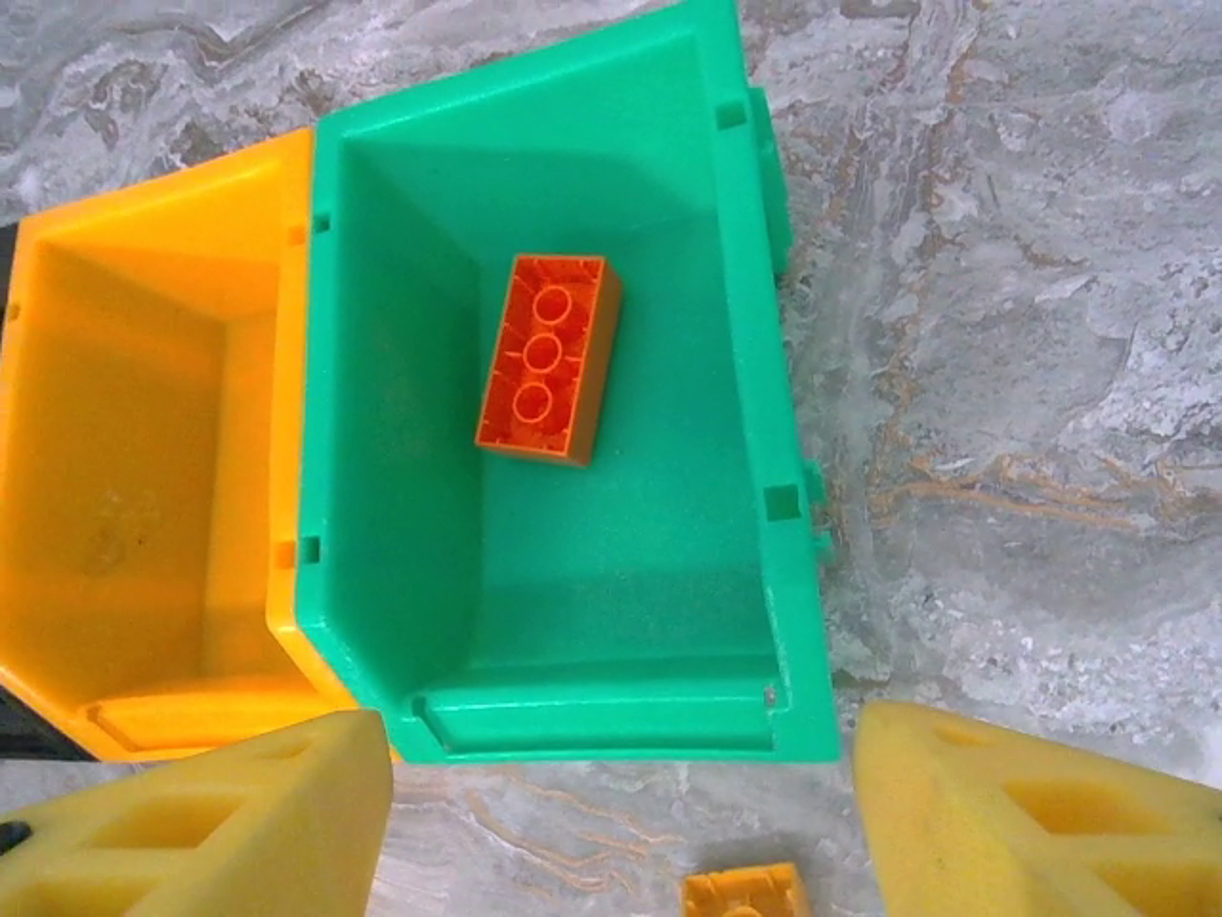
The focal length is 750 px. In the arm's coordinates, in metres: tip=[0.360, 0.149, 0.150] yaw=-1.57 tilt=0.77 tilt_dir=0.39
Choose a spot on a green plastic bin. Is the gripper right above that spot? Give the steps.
Green plastic bin: at (755, 478)
Spot straight below the gripper: (753, 700)
Error right in the image ≈ 0.009 m
Error up in the image ≈ 0.045 m
Image right, in the arm's axes = (cos(yaw), sin(yaw)) = (cos(-1.57), sin(-1.57)) = (0.001, -1.000)
Image up, in the arm's axes = (-sin(yaw), cos(yaw)) = (1.000, 0.001)
Move = error right × image right + error up × image up = 0.009 × (0.001, -1.000) + 0.045 × (1.000, 0.001) = (0.045, -0.009) m
Target = tip + move = (0.360, 0.149) + (0.045, -0.009) = (0.405, 0.140) m
Length of the move = √(0.045² + (-0.009)²) = 0.046 m
Lined up (within 0.02 m)? 0.046 ≥ 0.02, so no
